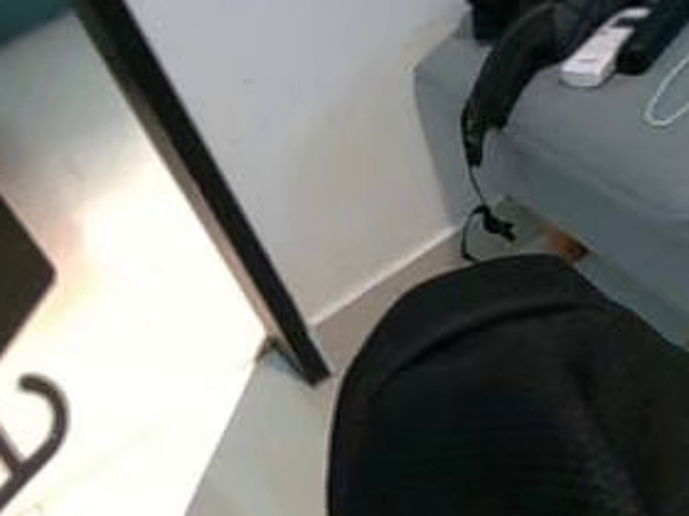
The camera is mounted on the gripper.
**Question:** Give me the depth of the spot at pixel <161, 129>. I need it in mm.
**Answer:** 1104

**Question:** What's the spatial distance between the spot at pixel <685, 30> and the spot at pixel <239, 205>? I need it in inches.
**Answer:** 20.9

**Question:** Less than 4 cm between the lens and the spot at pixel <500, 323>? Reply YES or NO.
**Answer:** NO

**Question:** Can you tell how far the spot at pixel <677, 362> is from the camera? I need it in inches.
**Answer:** 3.3

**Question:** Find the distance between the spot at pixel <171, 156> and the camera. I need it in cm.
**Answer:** 113.8

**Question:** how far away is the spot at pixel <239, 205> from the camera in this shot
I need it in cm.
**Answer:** 117.3

